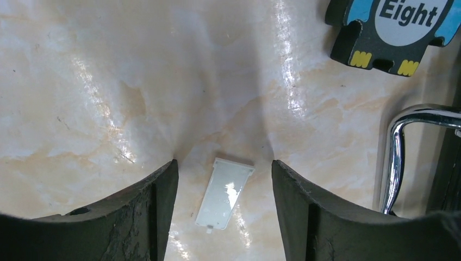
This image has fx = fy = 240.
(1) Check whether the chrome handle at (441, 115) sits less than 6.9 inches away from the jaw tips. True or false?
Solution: True.
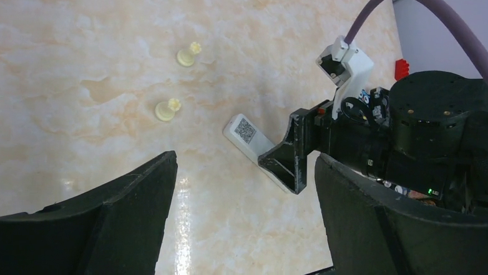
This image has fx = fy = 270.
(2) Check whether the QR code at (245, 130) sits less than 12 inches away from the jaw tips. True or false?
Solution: True.
